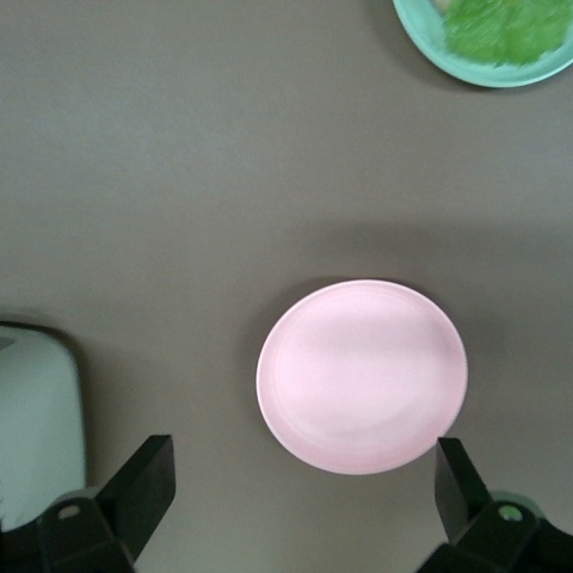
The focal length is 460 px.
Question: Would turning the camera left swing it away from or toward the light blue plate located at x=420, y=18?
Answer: away from

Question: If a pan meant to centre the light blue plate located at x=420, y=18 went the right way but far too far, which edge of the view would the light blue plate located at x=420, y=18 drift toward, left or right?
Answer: left

